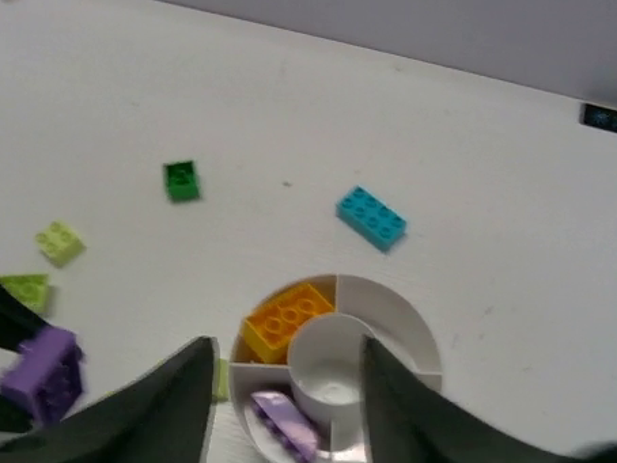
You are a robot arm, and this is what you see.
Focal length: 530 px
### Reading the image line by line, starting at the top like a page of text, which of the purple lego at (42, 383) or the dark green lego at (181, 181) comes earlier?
The dark green lego

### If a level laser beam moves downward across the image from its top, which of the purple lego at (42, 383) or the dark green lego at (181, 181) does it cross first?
The dark green lego

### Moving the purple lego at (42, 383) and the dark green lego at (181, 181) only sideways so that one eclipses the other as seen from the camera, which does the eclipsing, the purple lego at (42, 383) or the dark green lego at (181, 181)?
The purple lego

